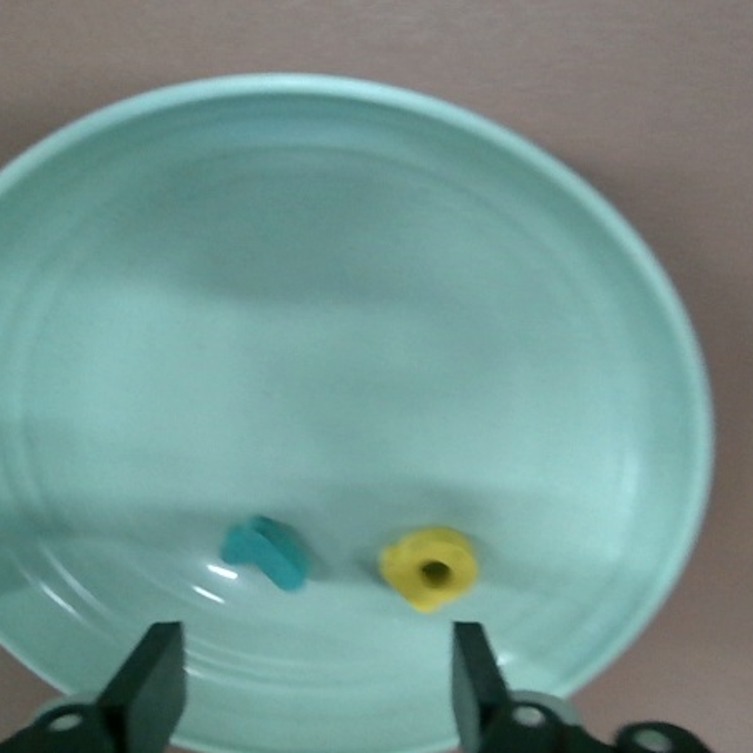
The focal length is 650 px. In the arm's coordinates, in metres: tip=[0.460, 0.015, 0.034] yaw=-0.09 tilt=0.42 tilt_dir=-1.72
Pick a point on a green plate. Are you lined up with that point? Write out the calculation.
Green plate: at (303, 418)
Spot straight below the gripper: (325, 555)
Gap right in the image ≈ -0.005 m
Gap up in the image ≈ 0.047 m
Image right, in the arm's axes = (cos(yaw), sin(yaw)) = (cos(-0.09), sin(-0.09)) = (0.996, -0.090)
Image up, in the arm's axes = (-sin(yaw), cos(yaw)) = (0.090, 0.996)
Move = gap right × image right + gap up × image up = -0.005 × (0.996, -0.090) + 0.047 × (0.090, 0.996) = (-0.001, 0.047) m
Target = tip + move = (0.460, 0.015) + (-0.001, 0.047) = (0.459, 0.062) m
Distance to move = √((-0.001)² + 0.047²) = 0.047 m
Lined up (within 0.02 m)? 0.047 ≥ 0.02, so no
